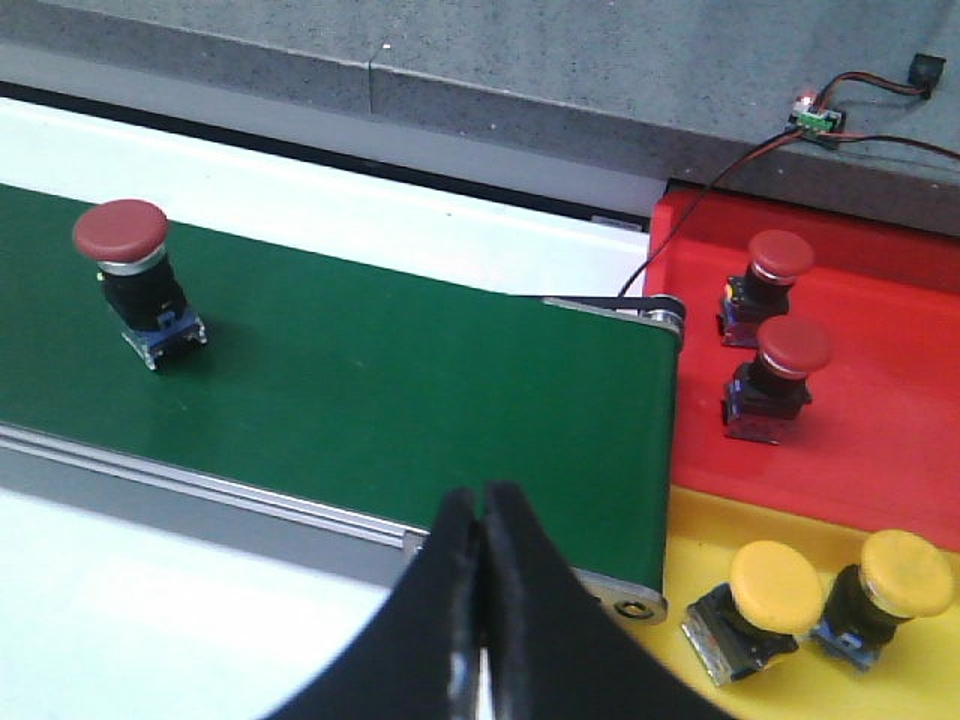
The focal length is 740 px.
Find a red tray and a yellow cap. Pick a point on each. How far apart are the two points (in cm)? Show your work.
Red tray: at (867, 461), depth ≈ 42.9 cm
Yellow cap: at (774, 584), depth ≈ 29.9 cm
Difference across the image ≈ 11.0 cm
Depth difference = 42.9 − 29.9 = 13.0 cm
Total distance = √(difference across the image² + depth difference²) = √(11.0² + 13.0²) = 17.0 cm
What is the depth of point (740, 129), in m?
0.486
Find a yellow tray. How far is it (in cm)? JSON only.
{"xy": [915, 678], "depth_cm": 35.2}
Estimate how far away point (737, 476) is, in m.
0.416
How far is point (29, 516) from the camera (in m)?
0.378
